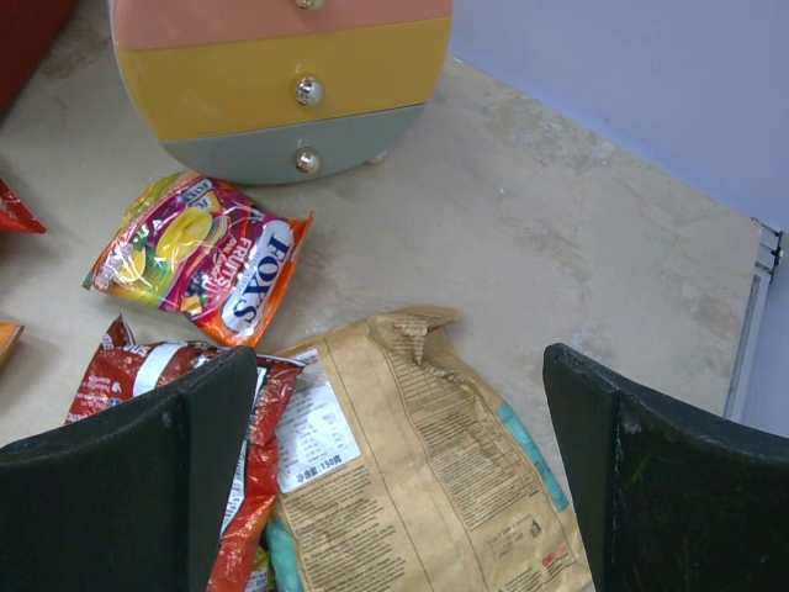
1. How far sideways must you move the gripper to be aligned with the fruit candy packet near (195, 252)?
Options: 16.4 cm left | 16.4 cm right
16.4 cm left
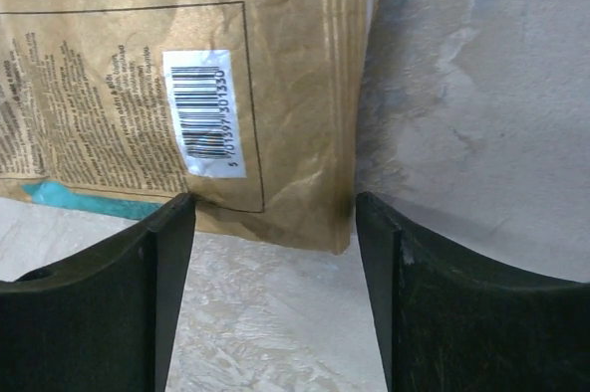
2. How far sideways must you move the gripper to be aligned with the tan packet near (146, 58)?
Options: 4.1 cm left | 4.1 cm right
4.1 cm left
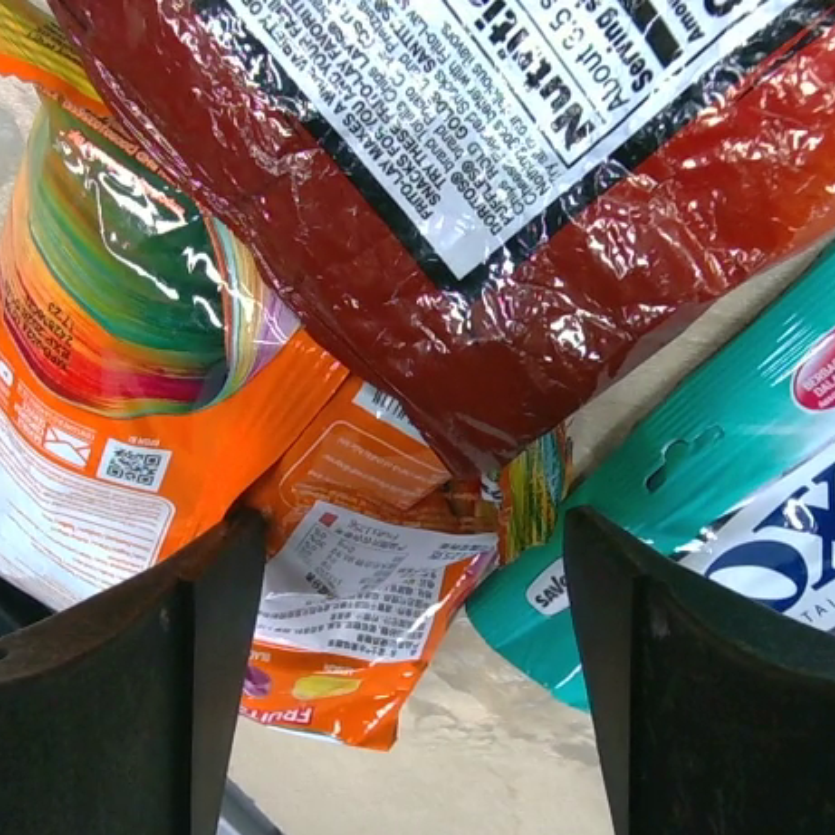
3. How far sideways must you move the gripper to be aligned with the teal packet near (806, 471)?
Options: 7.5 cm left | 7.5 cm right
7.5 cm right
